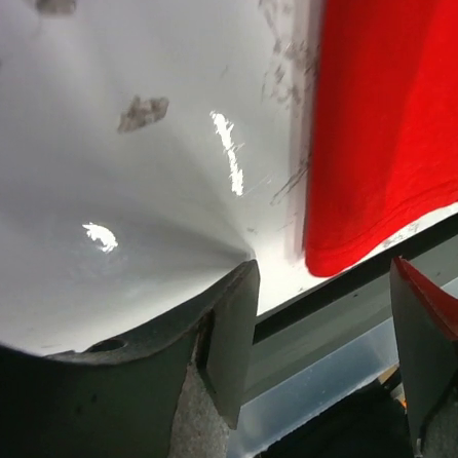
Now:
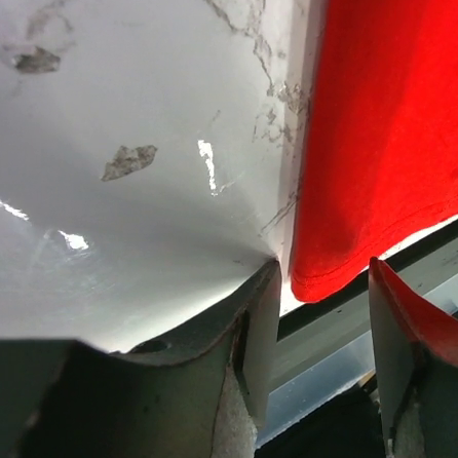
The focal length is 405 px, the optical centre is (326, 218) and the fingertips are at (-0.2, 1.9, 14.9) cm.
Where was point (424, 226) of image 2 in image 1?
[439, 205]
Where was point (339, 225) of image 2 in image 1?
[351, 195]
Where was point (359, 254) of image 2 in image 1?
[373, 227]
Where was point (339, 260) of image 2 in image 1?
[353, 233]
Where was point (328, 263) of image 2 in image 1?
[342, 235]
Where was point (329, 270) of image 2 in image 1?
[343, 243]
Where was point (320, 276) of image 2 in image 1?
[335, 249]
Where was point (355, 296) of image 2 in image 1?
[370, 281]
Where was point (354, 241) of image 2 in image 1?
[368, 214]
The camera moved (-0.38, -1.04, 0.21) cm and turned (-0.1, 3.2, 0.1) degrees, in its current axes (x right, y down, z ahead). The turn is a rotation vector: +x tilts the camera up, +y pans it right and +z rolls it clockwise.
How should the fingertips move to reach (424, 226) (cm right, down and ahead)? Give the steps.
Same point in image 1: (439, 205)
Lens distortion: small
With the camera's turn undone = (439, 205) rotated by (0.1, -3.2, -0.1) degrees = (415, 204)
Shift in y = 204 − 226 = -22 px
Pixels from centre = 204 − 218 = -14 px
Depth = (focal length × move down − pixels from centre × move ahead) ÷ shift = (405 × (-1.04) − (-14) × 0.21) ÷ (-22) = (-421.2 − (-2.94)) ÷ (-22) = -418.26 ÷ (-22) = 19.0 cm
Right of the camera = (x − centre x) × depth ÷ focal length = (424 − 326) × 19.0 ÷ 405 = 4.6 cm
Down from the camera = (y − centre y) × depth ÷ focal length = (226 − 218) × 19.0 ÷ 405 = 0.4 cm
Offset = (right, down, depth) − fingertips = (4.6, 0.4, 19.0) − (-0.2, 1.9, 14.9) = (4.8, -1.5, 4.1) cm
If I closed now, would that point be between the fingertips? no
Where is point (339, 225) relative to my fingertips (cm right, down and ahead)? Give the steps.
Same point in image 1: (351, 195)
Lens distortion: small
With the camera's turn undone = (351, 195) rotated by (0.1, -3.2, -0.1) degrees = (328, 194)
Shift in y = 194 − 225 = -31 px
Pixels from centre = 194 − 218 = -24 px
Depth = (focal length × move down − pixels from centre × move ahead) ÷ shift = (405 × (-1.04) − (-24) × 0.21) ÷ (-31) = (-421.2 − (-5.04)) ÷ (-31) = -416.16 ÷ (-31) = 13.4 cm
Right of the camera = (x − centre x) × depth ÷ focal length = (339 − 326) × 13.4 ÷ 405 = 0.4 cm
Down from the camera = (y − centre y) × depth ÷ focal length = (225 − 218) × 13.4 ÷ 405 = 0.2 cm
Offset = (right, down, depth) − fingertips = (0.4, 0.2, 13.4) − (-0.2, 1.9, 14.9) = (0.6, -1.7, -1.5) cm
If I closed now, would that point be between the fingertips? no
